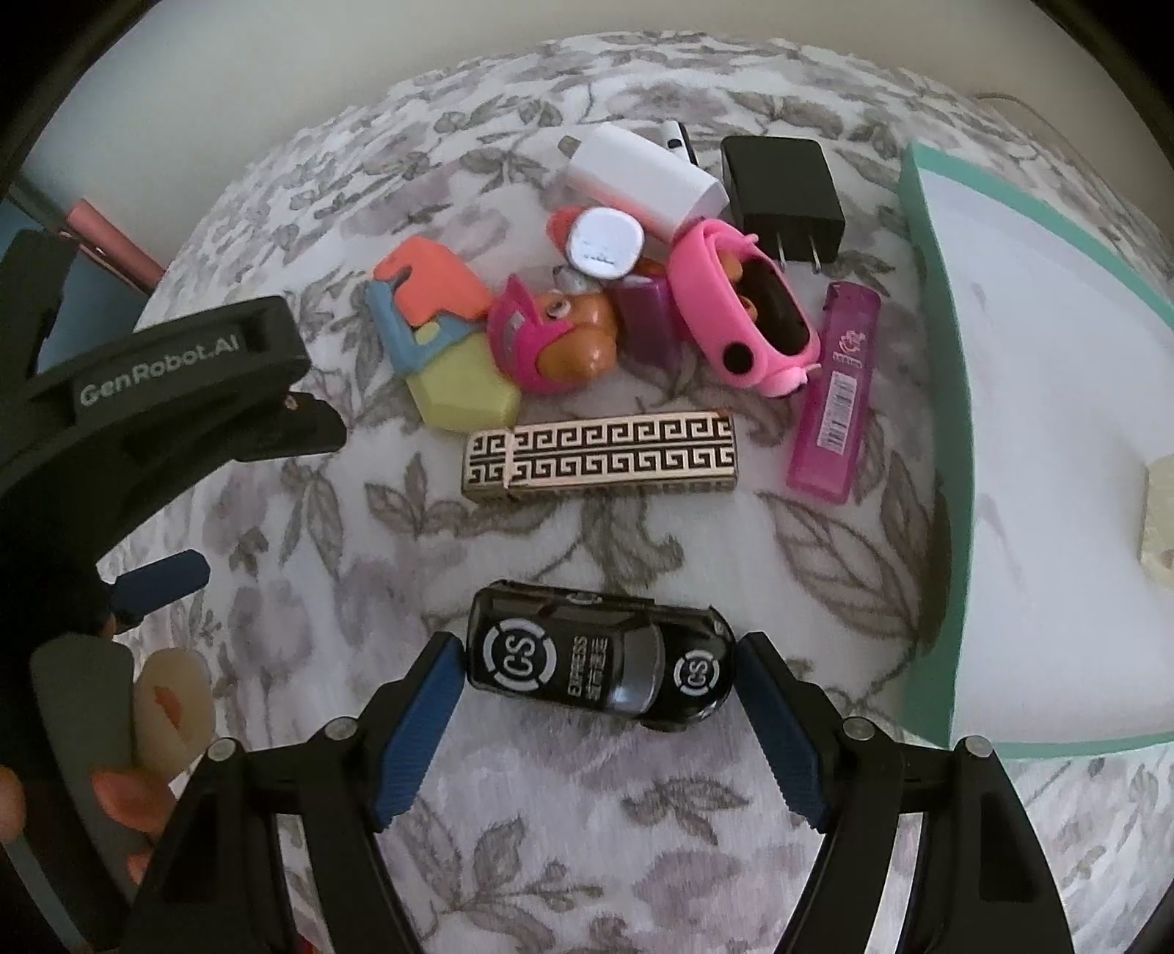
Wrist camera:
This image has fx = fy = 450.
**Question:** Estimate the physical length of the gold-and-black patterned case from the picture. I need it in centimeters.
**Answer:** Best guess, 8.0 cm.

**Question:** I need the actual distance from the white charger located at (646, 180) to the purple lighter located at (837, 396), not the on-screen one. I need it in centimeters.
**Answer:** 8.6 cm

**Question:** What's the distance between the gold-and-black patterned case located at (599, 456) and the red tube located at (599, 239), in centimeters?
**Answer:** I get 6.2 cm.

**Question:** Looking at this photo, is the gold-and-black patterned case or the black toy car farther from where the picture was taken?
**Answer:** It would be the gold-and-black patterned case.

